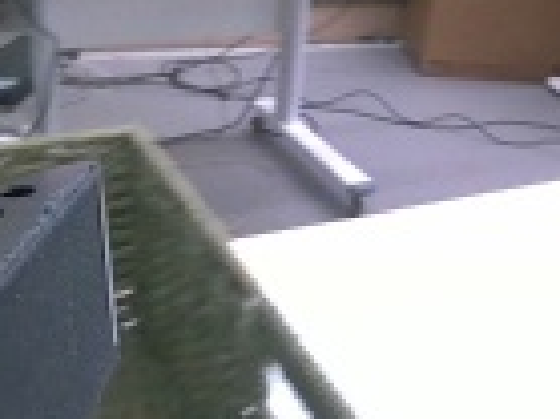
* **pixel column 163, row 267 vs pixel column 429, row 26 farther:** pixel column 429, row 26
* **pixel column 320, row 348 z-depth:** 1.5 feet
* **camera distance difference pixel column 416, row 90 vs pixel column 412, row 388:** 7.2 feet
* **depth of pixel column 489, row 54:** 9.1 feet
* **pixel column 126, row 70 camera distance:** 8.5 feet
